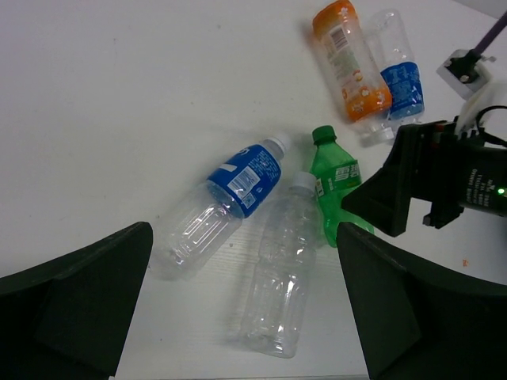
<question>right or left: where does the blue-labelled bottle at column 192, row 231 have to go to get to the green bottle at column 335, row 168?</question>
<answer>Right</answer>
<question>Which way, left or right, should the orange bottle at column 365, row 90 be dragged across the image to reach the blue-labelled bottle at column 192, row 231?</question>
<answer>Left</answer>
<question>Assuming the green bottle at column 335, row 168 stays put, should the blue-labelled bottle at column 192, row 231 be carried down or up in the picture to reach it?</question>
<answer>Up</answer>
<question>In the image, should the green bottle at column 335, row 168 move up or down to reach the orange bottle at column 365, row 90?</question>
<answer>Up</answer>
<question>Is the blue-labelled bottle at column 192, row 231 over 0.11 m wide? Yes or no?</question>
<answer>No</answer>
